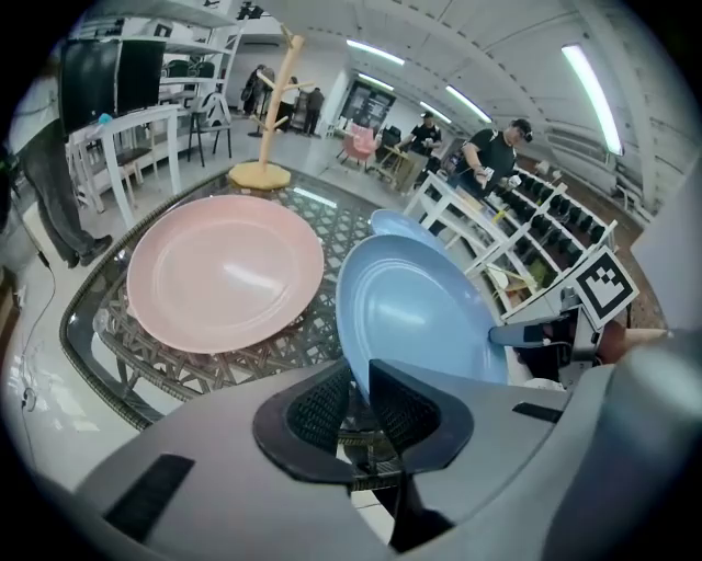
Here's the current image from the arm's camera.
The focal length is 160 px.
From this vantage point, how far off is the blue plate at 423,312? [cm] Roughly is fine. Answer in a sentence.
Seen from the camera, the blue plate at 423,312 lies at a depth of 18 cm.

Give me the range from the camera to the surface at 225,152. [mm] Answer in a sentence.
The camera is separated from the surface at 225,152 by 1640 mm.

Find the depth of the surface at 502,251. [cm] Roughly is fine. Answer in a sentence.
In this image, the depth of the surface at 502,251 is roughly 214 cm.

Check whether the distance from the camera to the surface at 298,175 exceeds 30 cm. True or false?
True.

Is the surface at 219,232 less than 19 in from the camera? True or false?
True.

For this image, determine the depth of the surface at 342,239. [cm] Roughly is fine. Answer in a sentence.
The surface at 342,239 has a depth from the camera of 35 cm.

